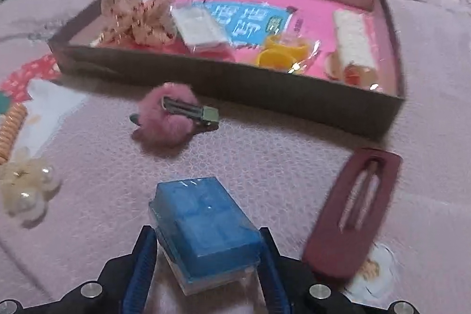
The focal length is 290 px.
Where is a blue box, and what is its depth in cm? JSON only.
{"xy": [211, 244], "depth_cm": 9.6}
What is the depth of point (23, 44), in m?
0.325
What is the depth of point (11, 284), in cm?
13.9
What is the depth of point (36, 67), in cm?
27.9
